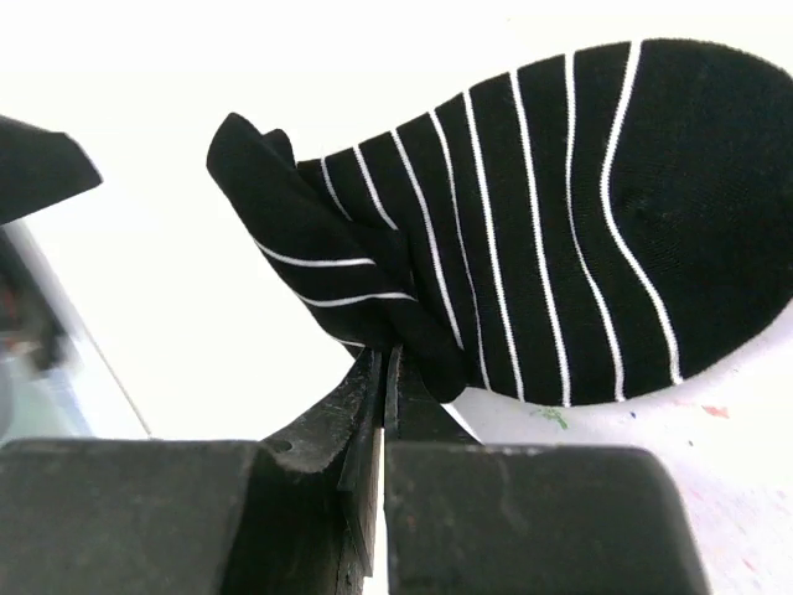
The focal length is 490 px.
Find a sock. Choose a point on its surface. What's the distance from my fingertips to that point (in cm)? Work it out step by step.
Where the fingertips would meet: pixel (389, 355), depth ≈ 14.9 cm
Sock: pixel (568, 236), depth ≈ 11.6 cm
Ahead = object depth - fingertip depth = 11.6 - 14.9 = -3.3 cm
Right of the fingertips ≈ 4.4 cm
Down from the fingertips ≈ -3.2 cm
Distance = √(ahead² + right² + down²) = √((-3.3)² + 4.4² + (-3.2)²) = 6.4 cm
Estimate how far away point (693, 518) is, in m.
0.12
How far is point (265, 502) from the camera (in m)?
0.04
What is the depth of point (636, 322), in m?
0.11
